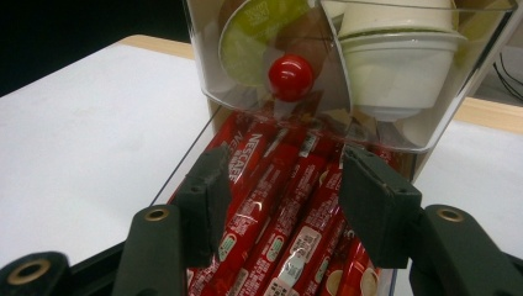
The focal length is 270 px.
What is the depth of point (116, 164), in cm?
26.2
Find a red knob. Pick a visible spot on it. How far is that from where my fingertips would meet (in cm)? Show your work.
Where the fingertips would meet: at (282, 163), depth ≈ 11.2 cm
Red knob: at (290, 77), depth ≈ 9.8 cm
Forward = object depth − fingertip depth = 9.8 − 11.2 = -1.4 cm
Right of the fingertips ≈ 0.2 cm
Down from the fingertips ≈ -3.2 cm
Straight-line distance = √(forward² + right² + down²) = √((-1.4)² + 0.2² + (-3.2)²) = 3.5 cm
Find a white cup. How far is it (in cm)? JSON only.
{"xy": [395, 68], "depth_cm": 10.7}
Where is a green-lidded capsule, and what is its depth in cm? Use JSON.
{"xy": [259, 37], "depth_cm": 12.3}
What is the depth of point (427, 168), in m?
0.249
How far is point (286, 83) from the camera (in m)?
0.099
